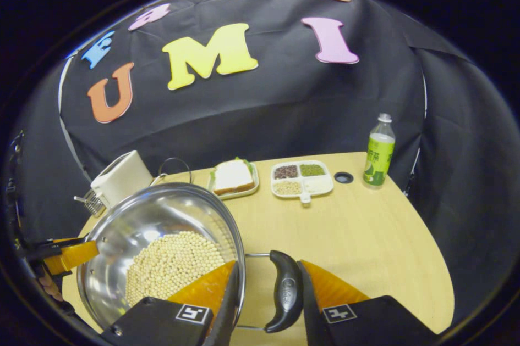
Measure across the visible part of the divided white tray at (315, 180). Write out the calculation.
Actual size ≈ 16.2 cm
Edges: (270, 184), (332, 180)
Size in pixels = √((332 - 270)² + (184 - 180)²) = 62 px
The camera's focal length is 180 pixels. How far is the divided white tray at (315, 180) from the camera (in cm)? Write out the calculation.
Depth = focal length × actual size / size in pixels = 180 × 16.2 / 62 = 47.0 cm
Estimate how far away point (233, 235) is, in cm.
15.0
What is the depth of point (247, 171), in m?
0.485
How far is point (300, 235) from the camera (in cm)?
33.1
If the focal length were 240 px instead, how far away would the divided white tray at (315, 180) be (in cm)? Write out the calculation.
Depth = focal length × actual size / size in pixels = 240 × 16.2 / 62 = 62.7 cm
